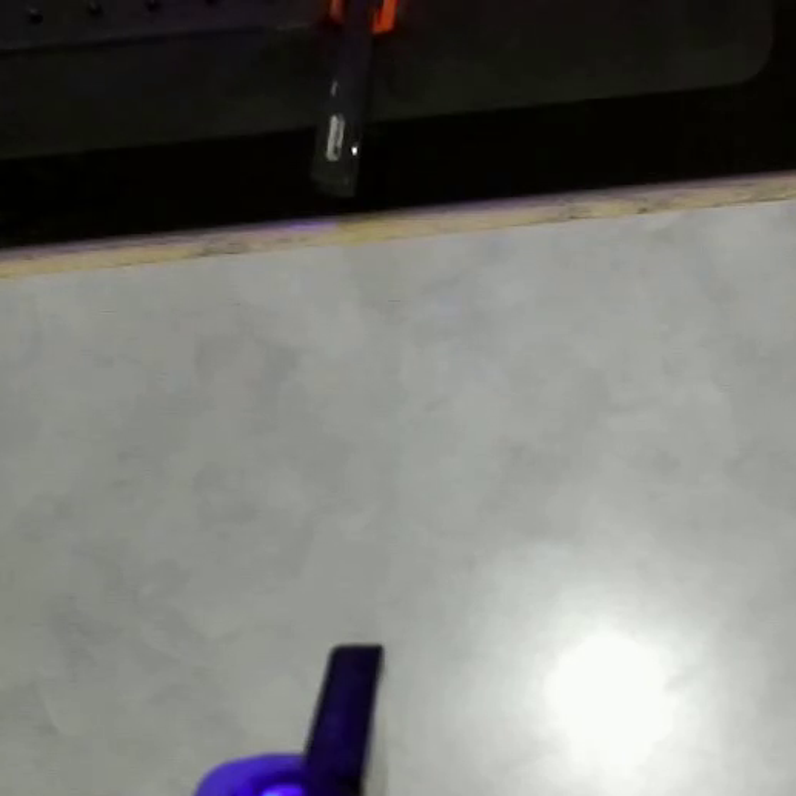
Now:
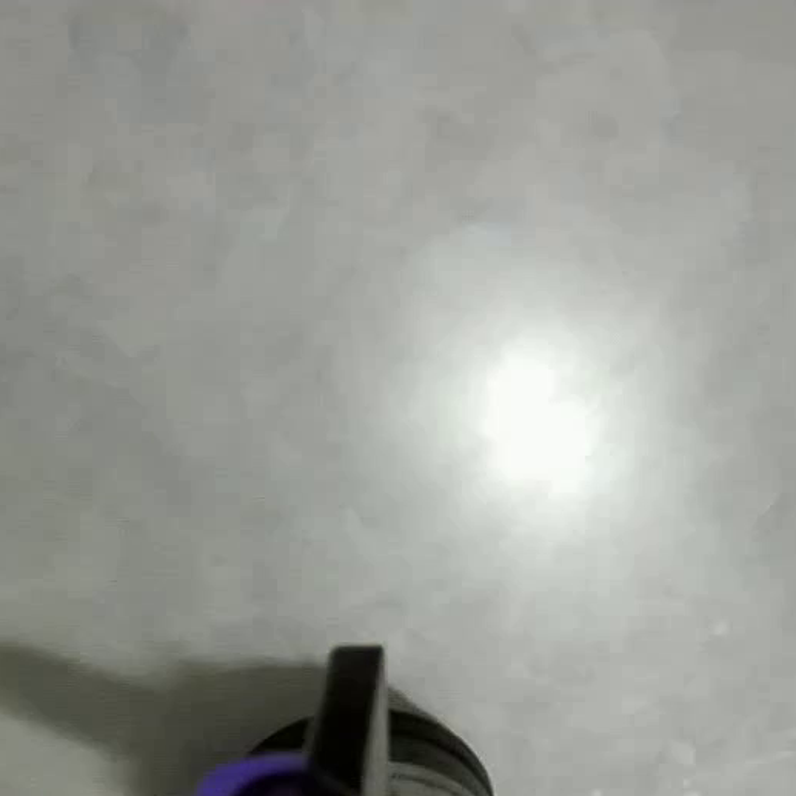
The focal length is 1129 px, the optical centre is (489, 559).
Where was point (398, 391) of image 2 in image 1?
[457, 687]
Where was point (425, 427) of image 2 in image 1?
[481, 723]
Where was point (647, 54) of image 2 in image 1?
[711, 403]
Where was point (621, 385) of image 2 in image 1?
[674, 698]
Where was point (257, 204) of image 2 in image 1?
[343, 510]
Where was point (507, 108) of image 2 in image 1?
[579, 441]
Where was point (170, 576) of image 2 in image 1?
out of view
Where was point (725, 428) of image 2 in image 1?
[778, 747]
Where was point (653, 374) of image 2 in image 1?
[707, 690]
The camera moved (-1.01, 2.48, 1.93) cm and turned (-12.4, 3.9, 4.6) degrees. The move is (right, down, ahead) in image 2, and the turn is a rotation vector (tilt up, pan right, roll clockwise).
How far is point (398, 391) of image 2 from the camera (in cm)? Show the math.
Match in image 1: (457, 687)
Lens distortion: small
With the camera's turn undone = (457, 687) rotated by (12.4, -3.9, -4.6) degrees = (380, 447)
Shift in y = 447 - 391 = 56 px
Pixels from centre = 447 - 559 = -112 px
Depth = (focal length × move down - pixels from centre × move ahead) / shift = (1129 × 2.48 - (-112) × 1.93) / 56 = (2799.92 - (-216.16)) / 56 = 3016.08 / 56 = 53.9 cm
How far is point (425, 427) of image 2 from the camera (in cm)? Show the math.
Match in image 1: (481, 723)
Lens distortion: small
With the camera's turn undone = (481, 723) rotated by (12.4, -3.9, -4.6) degrees = (407, 481)
Shift in y = 481 - 427 = 54 px
Pixels from centre = 481 - 559 = -78 px
Depth = (focal length × move down - pixels from centre × move ahead) / shift = (1129 × 2.48 - (-78) × 1.93) / 54 = (2799.92 - (-150.54)) / 54 = 2950.46 / 54 = 54.6 cm
